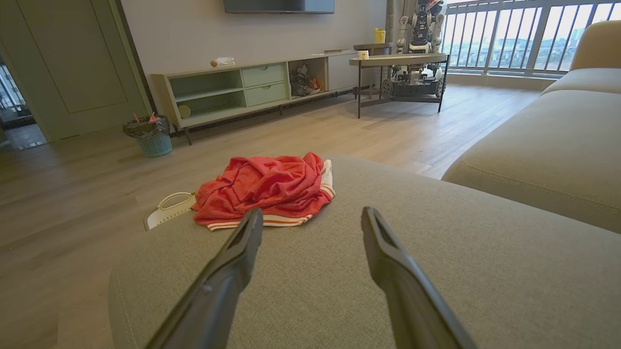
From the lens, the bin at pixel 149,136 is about 152.8 cm away.
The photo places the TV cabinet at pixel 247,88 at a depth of 191.1 cm.
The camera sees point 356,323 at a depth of 20.7 cm.
